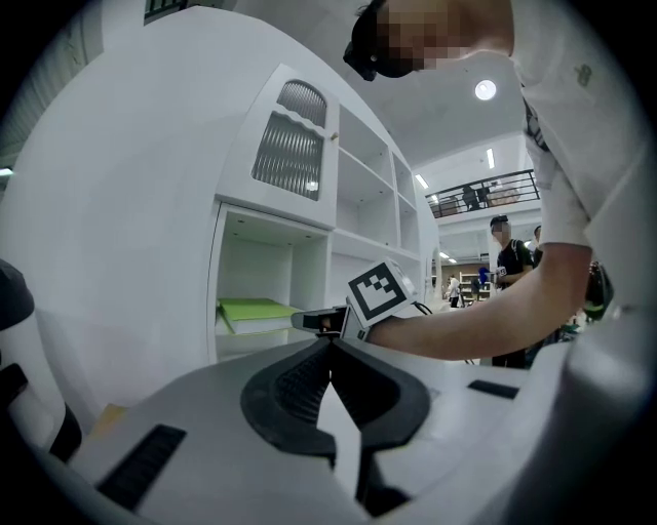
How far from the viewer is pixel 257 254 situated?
528mm

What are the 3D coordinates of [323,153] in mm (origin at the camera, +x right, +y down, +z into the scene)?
(-15, -329, 418)

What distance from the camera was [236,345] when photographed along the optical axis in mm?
451

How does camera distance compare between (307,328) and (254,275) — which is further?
(254,275)

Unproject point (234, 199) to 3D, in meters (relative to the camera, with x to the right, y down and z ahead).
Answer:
(-0.186, -0.121, 0.267)

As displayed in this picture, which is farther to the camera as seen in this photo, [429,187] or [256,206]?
[429,187]

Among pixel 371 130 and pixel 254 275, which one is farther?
pixel 371 130

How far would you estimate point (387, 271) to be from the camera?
0.175 m

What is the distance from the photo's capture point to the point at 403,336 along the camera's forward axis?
0.544 feet

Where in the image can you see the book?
(257, 311)

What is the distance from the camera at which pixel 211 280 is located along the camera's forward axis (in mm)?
244

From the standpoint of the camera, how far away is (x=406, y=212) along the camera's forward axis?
0.921m

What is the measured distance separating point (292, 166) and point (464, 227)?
5005 millimetres

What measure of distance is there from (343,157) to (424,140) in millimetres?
5616

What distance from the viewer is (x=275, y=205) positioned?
1.043 ft

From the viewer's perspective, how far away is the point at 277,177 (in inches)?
12.89

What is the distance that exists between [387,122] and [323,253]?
5.587 metres

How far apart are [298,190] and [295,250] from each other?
26.4 cm
